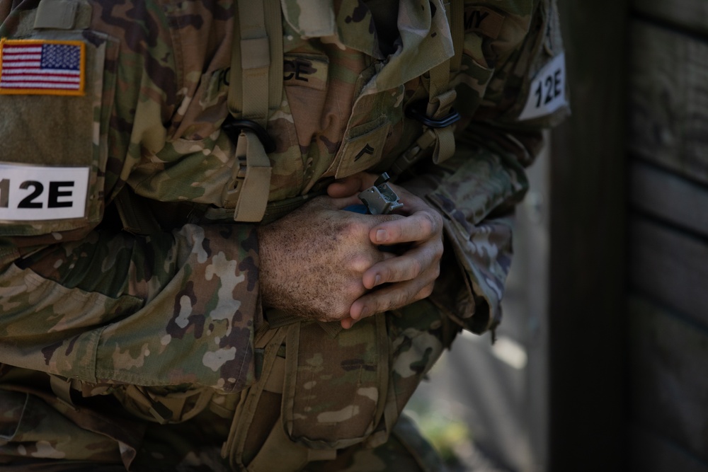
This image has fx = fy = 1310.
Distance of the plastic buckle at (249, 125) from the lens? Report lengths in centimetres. 105.8
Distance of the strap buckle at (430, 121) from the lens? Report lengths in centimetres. 118.4
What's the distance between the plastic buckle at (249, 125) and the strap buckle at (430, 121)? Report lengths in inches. 7.9
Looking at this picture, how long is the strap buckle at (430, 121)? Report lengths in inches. 1.9
